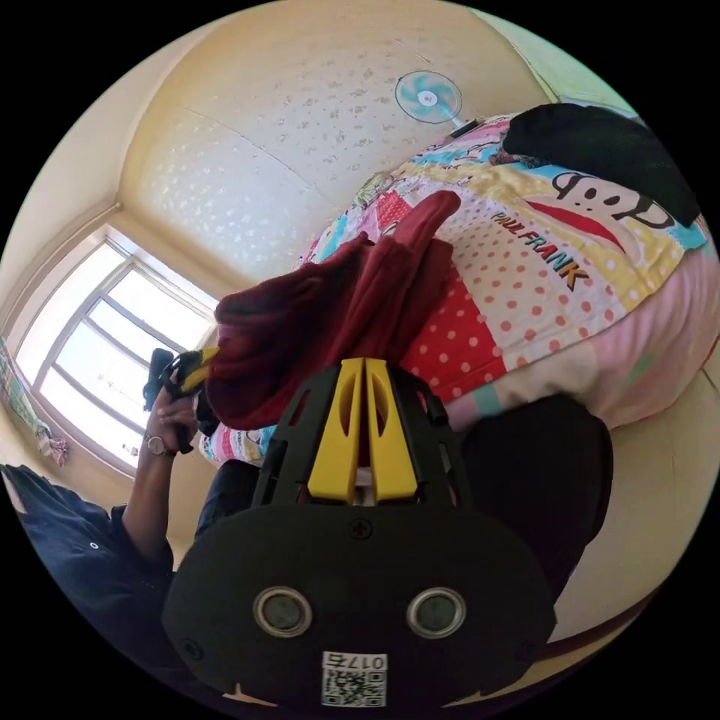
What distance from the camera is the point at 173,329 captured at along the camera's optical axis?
1.557m

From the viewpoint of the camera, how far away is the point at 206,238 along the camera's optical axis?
1.522 metres

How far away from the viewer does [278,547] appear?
0.127ft

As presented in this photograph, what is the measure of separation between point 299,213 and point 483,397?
1.862 metres

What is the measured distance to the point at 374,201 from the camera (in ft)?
3.087

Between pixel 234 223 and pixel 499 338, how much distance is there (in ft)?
7.178

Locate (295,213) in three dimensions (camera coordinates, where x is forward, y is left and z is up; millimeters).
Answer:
(1391, 503, 1248)

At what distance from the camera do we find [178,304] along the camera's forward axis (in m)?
1.649

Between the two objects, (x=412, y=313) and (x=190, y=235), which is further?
(x=190, y=235)

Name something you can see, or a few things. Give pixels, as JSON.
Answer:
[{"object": "shirt", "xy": [329, 323]}]

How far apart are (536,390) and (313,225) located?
6.103ft

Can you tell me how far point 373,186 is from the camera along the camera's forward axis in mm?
908

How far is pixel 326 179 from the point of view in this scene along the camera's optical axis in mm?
1163

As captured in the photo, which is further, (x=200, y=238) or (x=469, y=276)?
(x=200, y=238)

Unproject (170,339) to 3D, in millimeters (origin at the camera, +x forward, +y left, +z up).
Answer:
(1493, 1746, 265)

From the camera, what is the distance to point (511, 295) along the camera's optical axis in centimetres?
14.3

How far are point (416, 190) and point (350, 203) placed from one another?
3.582ft

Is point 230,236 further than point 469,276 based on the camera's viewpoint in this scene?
Yes
